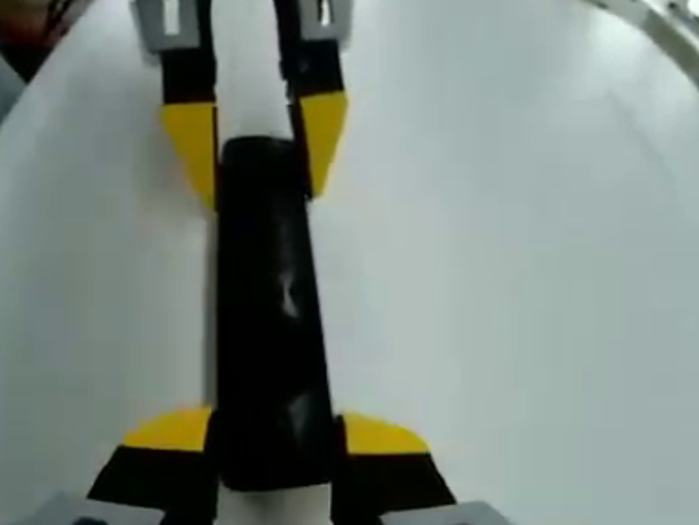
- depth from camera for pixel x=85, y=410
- About 4.5 in
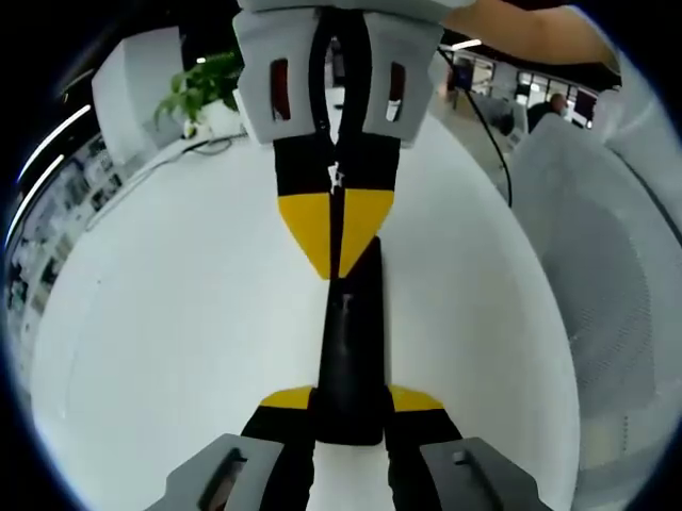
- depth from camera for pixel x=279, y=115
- About 2.5 in
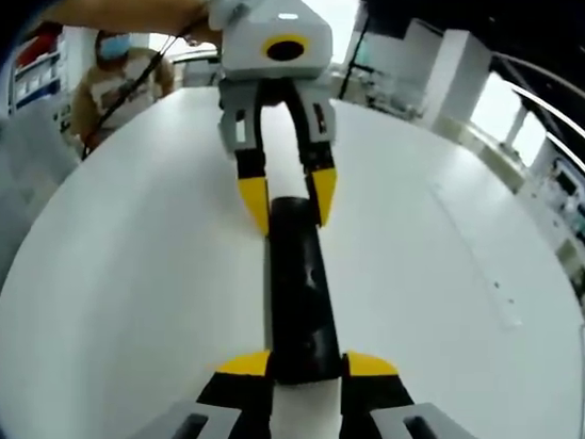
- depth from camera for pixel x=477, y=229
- About 10.8 in
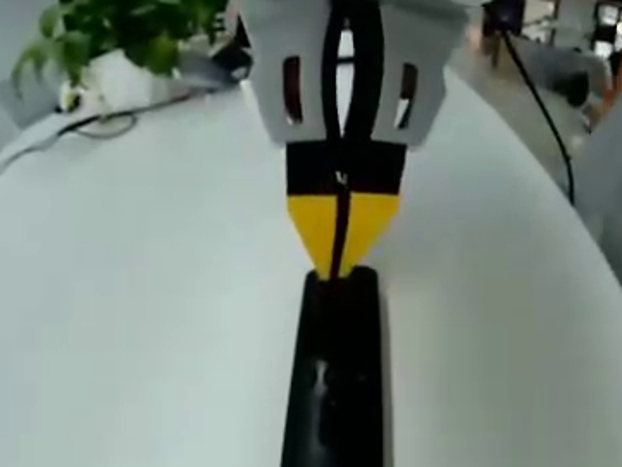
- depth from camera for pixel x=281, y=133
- About 5.3 in
